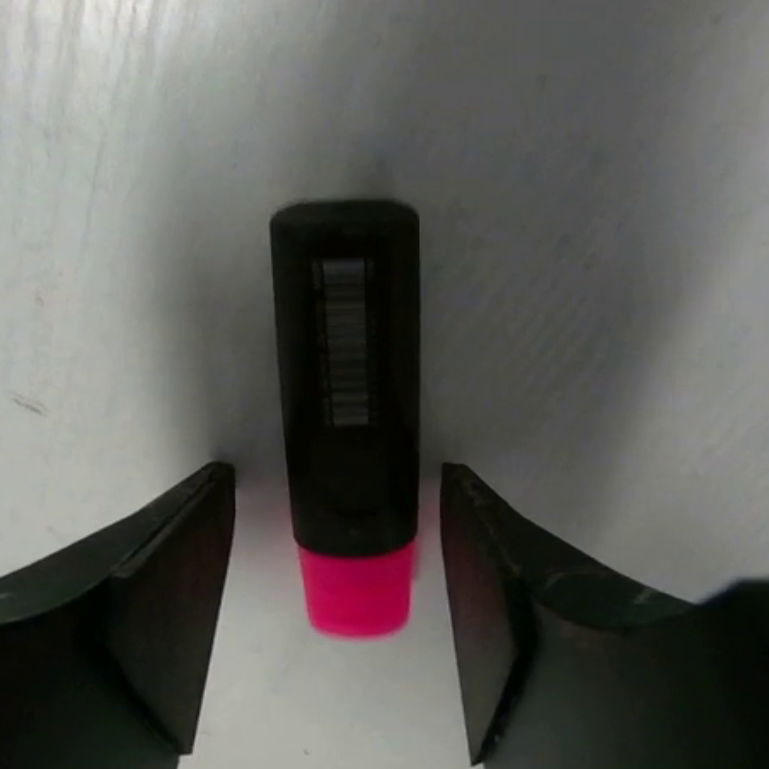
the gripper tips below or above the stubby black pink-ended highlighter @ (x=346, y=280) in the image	below
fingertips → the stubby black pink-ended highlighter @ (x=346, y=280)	5.4 cm
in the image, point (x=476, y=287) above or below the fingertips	above
